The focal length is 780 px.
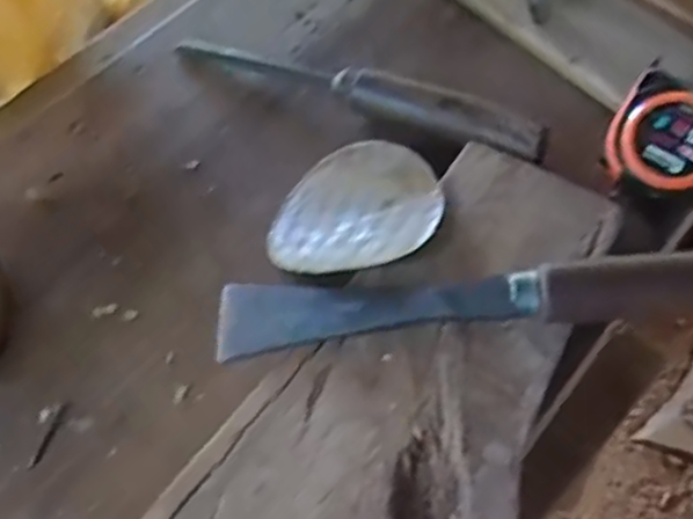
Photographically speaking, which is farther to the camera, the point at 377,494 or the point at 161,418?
the point at 161,418

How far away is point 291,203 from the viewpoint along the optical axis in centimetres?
42.9

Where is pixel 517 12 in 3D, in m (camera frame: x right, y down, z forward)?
(0.106, -0.154, 0.485)

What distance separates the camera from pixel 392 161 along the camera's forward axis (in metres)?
0.416

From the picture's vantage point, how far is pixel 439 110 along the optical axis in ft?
1.422

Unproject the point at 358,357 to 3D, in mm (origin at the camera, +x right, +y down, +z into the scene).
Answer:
(6, 45, 356)

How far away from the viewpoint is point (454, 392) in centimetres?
34.8

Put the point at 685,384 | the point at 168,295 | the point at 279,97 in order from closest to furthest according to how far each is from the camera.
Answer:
the point at 168,295, the point at 279,97, the point at 685,384

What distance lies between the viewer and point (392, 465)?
13.08 inches

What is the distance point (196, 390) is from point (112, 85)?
212 mm

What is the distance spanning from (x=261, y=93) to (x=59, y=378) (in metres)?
0.203

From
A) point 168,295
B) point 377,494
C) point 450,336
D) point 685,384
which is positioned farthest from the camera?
point 685,384

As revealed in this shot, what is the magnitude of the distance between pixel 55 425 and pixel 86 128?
18.3 cm

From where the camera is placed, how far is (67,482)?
35.8 cm

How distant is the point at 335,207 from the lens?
0.418 meters

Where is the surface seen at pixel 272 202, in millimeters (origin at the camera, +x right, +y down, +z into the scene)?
(-41, -32, 434)

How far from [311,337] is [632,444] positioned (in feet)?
2.927

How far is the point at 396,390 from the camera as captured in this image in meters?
0.349

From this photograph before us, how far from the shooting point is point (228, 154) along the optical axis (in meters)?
0.455

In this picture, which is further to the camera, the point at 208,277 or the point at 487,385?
the point at 208,277

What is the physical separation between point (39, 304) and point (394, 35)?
0.268m

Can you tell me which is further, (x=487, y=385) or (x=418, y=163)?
(x=418, y=163)
